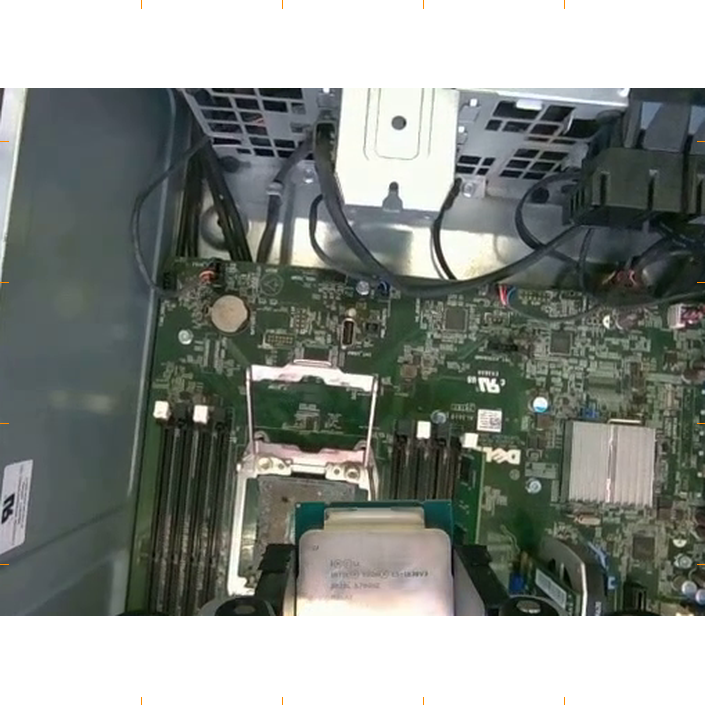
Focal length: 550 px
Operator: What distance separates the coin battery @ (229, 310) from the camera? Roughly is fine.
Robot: about 29 centimetres
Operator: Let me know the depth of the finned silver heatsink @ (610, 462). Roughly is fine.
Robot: about 29 centimetres
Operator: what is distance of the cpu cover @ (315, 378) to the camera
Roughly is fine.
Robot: about 30 centimetres
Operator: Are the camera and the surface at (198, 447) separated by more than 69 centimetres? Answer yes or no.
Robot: no
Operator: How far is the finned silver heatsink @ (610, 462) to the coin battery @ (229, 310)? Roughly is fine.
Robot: about 22 centimetres
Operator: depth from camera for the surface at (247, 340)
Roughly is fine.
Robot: about 30 centimetres
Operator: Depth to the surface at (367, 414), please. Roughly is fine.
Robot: about 30 centimetres
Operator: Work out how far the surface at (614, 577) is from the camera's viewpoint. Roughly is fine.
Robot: about 29 centimetres
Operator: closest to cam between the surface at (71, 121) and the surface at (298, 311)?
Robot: the surface at (71, 121)
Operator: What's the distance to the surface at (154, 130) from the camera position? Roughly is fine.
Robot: about 28 centimetres
